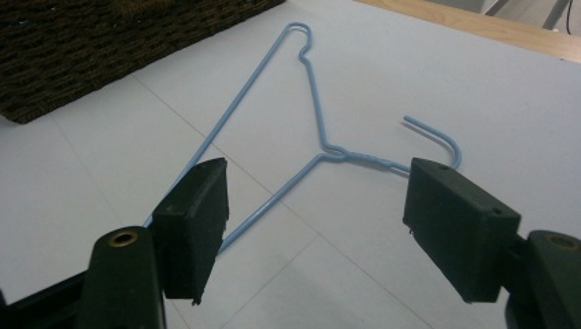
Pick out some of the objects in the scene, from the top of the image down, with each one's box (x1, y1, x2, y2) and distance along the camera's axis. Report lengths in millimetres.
1. brown wicker basket: [0, 0, 284, 123], 288 mm
2. blue wire hanger: [170, 22, 462, 252], 239 mm

